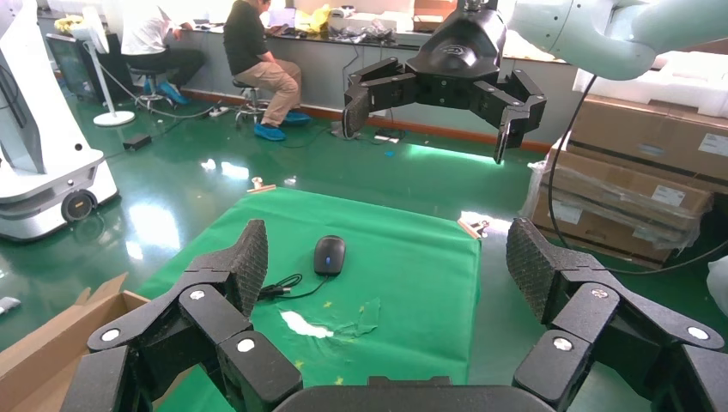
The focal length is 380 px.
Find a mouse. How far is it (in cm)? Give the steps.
Location: (330, 255)
Opposite edges: (314, 253), (344, 258)
Apparent span = √((344 − 314)² + (258 − 253)²) = 30 px
Actual span ≈ 5.9 cm
Depth = focal length × actual span ÷ apparent span = 380 × 5.9 ÷ 30 = 74.7 cm
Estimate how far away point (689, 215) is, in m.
1.665
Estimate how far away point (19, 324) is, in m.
1.604
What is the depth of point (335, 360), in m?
0.573
